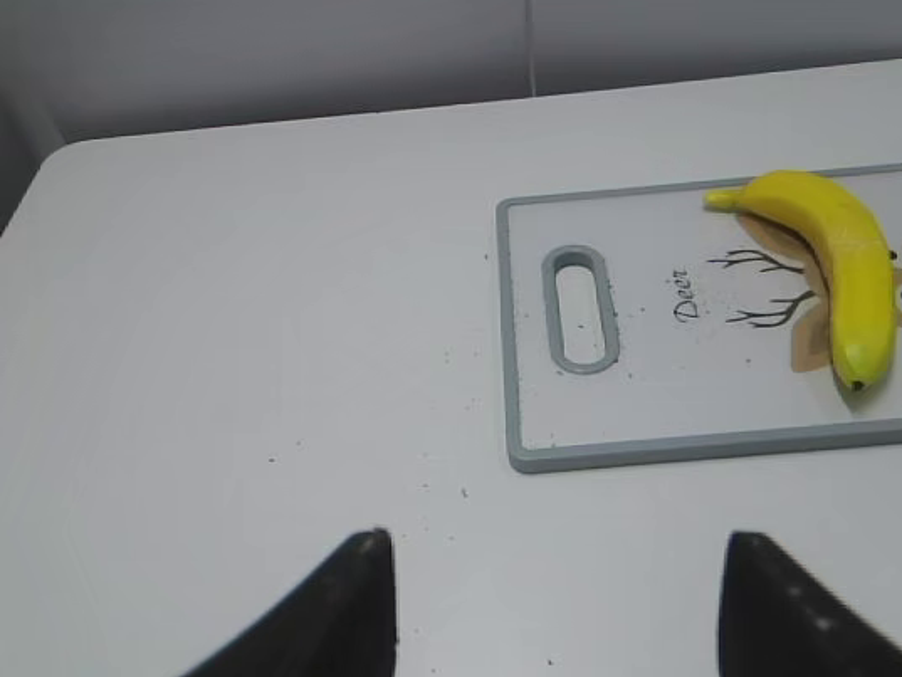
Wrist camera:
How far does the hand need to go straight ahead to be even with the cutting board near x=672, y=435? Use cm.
28.6 cm
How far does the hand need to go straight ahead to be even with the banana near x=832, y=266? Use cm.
35.9 cm
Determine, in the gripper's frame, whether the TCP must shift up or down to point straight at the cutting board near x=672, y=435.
down
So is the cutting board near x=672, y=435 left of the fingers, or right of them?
right
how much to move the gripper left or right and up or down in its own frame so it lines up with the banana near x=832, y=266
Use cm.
16.1 cm right, 3.7 cm down
